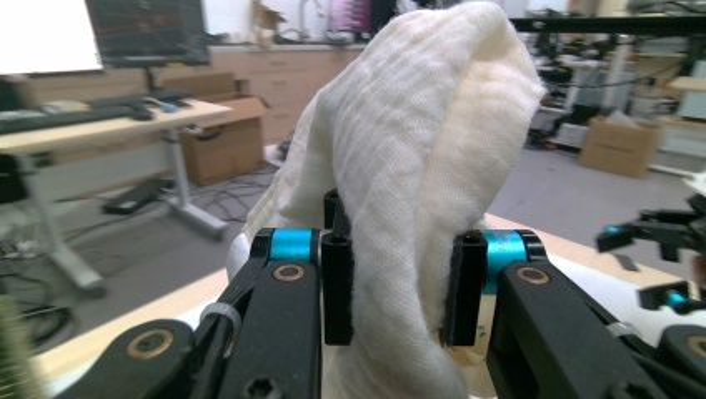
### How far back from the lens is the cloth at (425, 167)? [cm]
Around 8.2 centimeters.

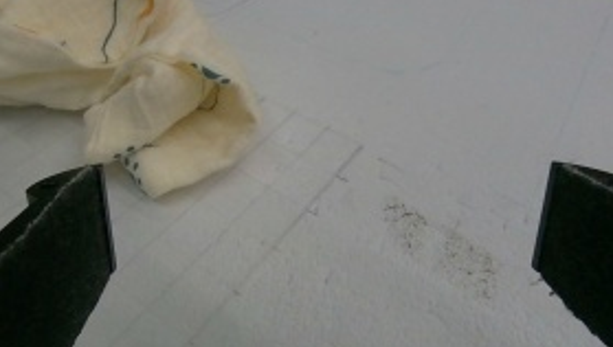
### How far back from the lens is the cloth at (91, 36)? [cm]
Around 21.2 centimeters.

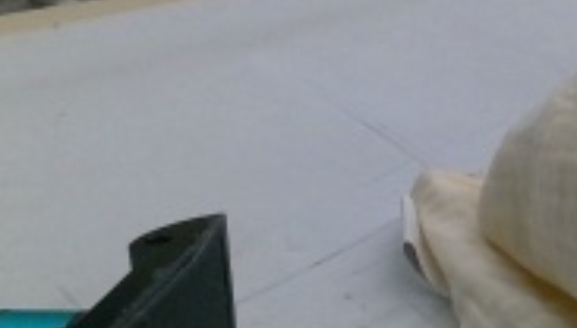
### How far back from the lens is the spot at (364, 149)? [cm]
Around 29.5 centimeters.

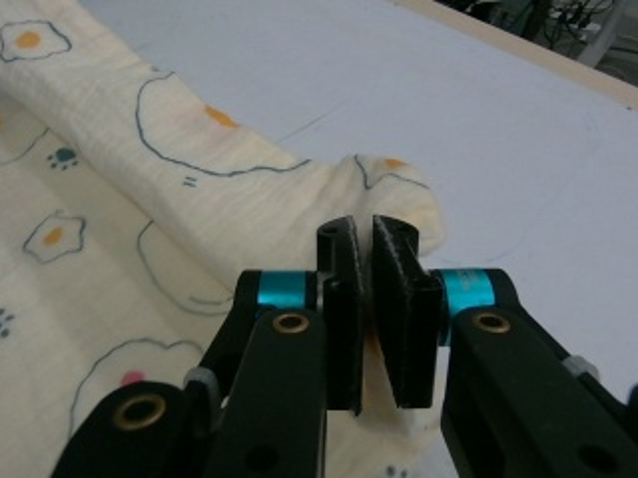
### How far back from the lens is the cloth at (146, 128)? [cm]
Around 17.1 centimeters.

